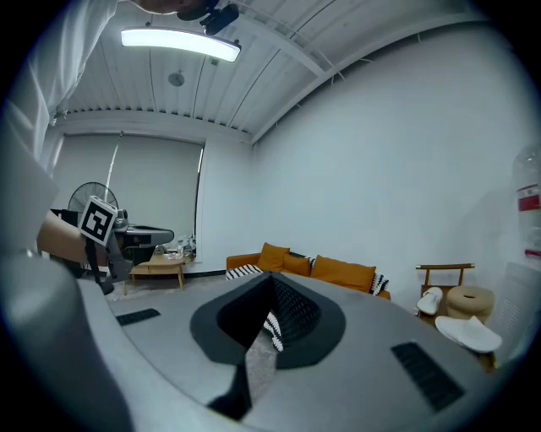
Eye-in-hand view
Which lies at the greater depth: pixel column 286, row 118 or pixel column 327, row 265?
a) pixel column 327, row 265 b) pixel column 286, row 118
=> b
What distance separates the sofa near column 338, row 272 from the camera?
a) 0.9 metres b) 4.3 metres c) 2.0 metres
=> a
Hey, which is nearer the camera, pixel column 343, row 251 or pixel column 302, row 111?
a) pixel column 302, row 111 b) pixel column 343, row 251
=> b
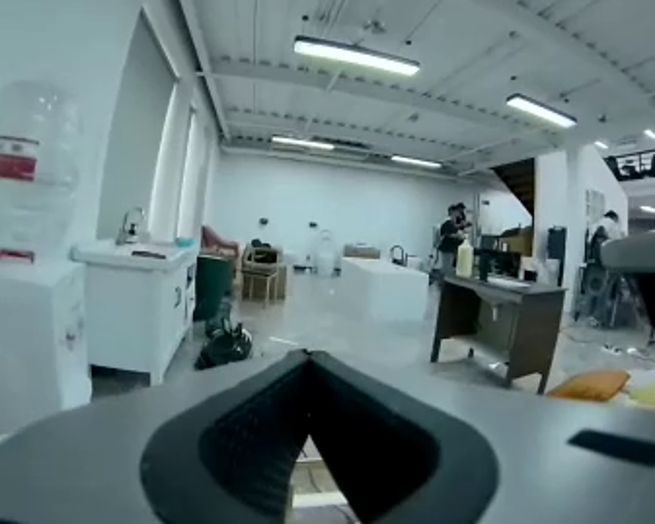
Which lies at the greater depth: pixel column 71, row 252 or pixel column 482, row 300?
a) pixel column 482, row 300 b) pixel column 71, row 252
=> a
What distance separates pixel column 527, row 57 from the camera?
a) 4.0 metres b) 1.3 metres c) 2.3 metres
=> c
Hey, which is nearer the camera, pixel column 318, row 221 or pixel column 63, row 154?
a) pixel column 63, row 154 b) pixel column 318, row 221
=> a
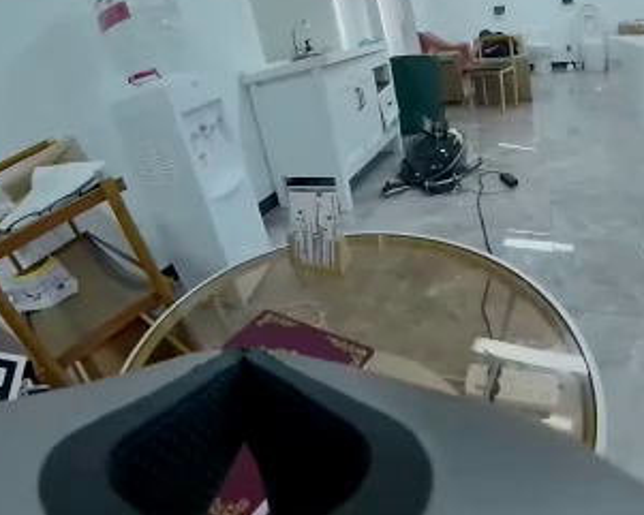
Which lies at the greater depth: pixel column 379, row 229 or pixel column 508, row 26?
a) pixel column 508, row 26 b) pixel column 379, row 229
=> a
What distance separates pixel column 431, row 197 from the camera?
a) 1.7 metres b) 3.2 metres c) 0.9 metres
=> a
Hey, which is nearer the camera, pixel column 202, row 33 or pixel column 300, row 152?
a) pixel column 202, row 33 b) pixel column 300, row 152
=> a
